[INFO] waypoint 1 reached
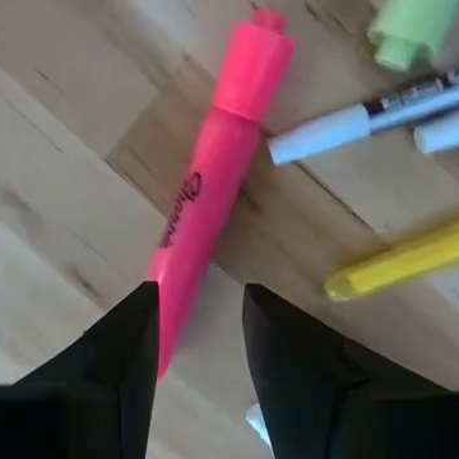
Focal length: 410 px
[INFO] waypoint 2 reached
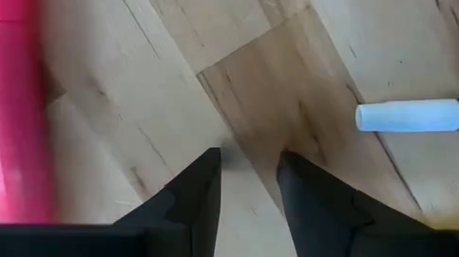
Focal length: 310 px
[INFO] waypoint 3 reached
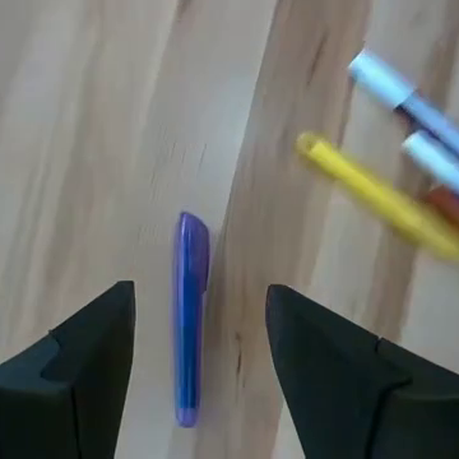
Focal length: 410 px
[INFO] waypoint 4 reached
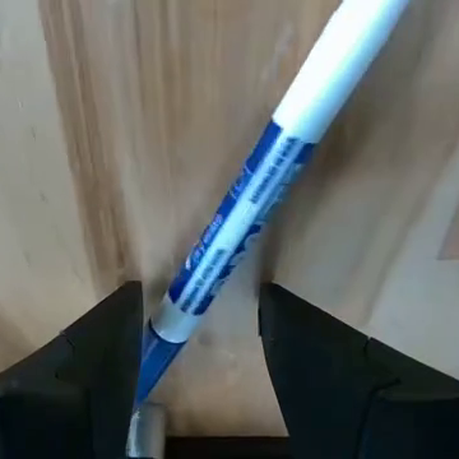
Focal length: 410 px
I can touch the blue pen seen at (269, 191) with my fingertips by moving 1cm right, 3cm up and 1cm back.
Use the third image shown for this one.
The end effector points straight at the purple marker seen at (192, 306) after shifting 0cm left and 3cm down.
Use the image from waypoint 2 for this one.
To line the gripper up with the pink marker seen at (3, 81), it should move 8cm left and 3cm up.
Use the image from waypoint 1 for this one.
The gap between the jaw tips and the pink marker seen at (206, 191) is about 3cm.
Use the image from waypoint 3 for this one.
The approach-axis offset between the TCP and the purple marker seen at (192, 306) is 5cm.
